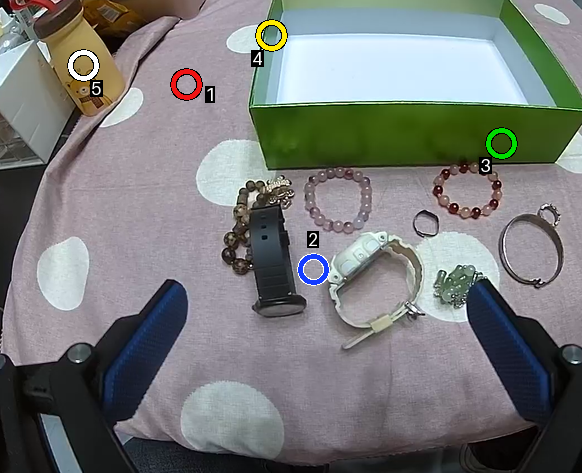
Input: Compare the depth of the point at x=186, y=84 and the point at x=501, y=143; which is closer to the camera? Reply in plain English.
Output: Going with the point at x=501, y=143.
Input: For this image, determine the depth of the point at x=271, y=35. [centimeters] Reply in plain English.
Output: It's roughly 28.1cm from the lens.
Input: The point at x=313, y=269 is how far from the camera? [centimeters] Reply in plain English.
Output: That's 24.3cm.
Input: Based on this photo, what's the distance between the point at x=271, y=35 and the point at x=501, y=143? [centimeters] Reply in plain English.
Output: I get 22.9cm.
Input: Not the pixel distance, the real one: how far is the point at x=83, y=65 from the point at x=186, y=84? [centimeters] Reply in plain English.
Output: The distance is about 12.7cm.
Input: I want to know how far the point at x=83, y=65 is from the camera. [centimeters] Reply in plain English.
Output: The camera is 29.3cm from the point at x=83, y=65.
